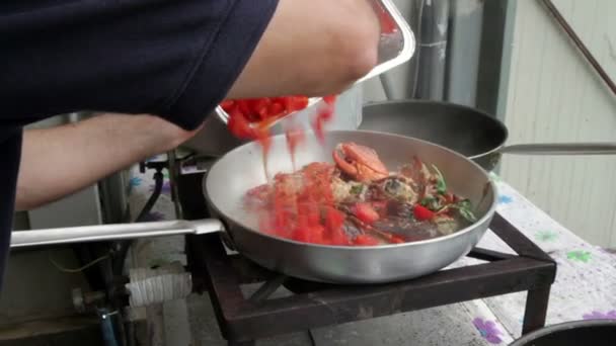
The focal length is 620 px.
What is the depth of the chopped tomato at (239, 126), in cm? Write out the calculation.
Opposite edges: (230, 114), (254, 138)
True size ≈ 4.8 cm
Size in the image = sqrt((254 - 230)^2 + (138 - 114)^2) = 34 px
Depth = focal length * true size / size in the image = 620 * 4.8 / 34 = 87.5 cm
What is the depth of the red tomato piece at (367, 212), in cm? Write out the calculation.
Opposite edges: (353, 213), (378, 213)
True size ≈ 3.2 cm
Size in the image = 378 - 353 = 25 px
Depth = focal length * true size / size in the image = 620 * 3.2 / 25 = 79.4 cm
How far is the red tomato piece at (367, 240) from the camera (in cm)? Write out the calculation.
Opposite edges: (353, 241), (378, 241)
True size ≈ 3.0 cm
Size in the image = 378 - 353 = 25 px
Depth = focal length * true size / size in the image = 620 * 3.0 / 25 = 74.4 cm
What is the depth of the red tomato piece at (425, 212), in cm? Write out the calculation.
Opposite edges: (413, 208), (433, 218)
True size ≈ 3.0 cm
Size in the image = sqrt((433 - 413)^2 + (218 - 208)^2) = 22 px
Depth = focal length * true size / size in the image = 620 * 3.0 / 22 = 84.5 cm
